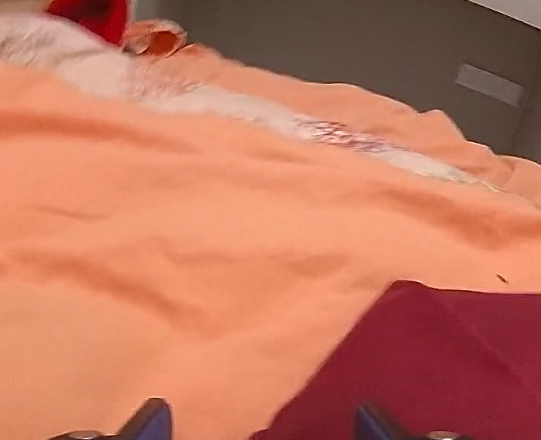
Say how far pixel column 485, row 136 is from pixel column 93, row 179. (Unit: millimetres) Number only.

1977

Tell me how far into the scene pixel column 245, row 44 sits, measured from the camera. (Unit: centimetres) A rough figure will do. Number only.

210

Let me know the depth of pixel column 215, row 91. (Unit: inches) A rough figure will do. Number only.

29

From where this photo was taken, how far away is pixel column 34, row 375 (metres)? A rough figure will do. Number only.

0.18

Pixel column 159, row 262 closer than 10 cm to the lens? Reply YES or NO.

NO

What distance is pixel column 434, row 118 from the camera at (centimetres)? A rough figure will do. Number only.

106

